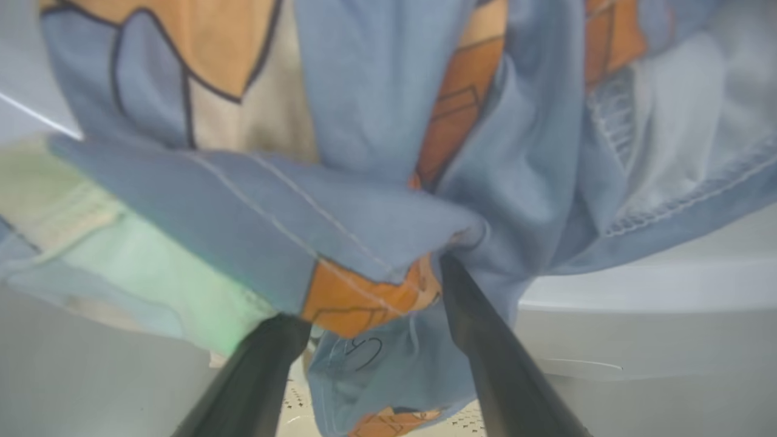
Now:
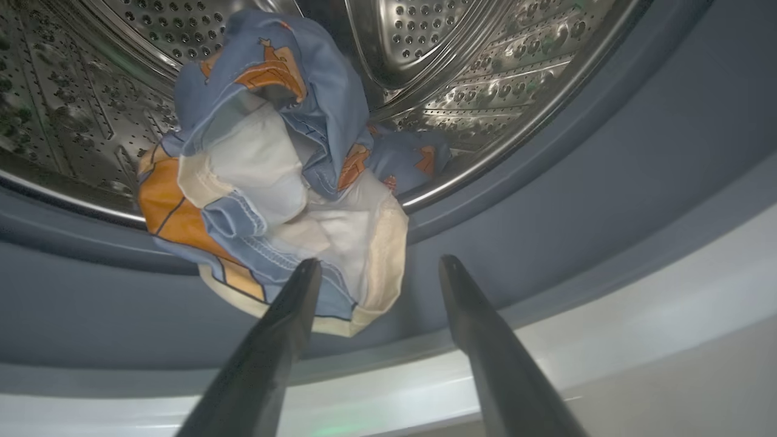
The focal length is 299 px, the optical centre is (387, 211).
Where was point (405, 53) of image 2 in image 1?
out of view
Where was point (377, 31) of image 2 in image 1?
out of view
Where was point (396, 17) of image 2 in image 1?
out of view
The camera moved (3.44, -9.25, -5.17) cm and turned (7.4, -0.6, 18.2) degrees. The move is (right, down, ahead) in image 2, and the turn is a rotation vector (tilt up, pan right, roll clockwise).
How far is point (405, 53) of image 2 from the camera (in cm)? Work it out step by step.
Same point in image 1: out of view, so can't triangulate
Depth ≈ 37.4 cm
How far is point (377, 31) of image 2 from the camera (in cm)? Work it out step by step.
Same point in image 1: out of view, so can't triangulate
Depth ≈ 34.9 cm
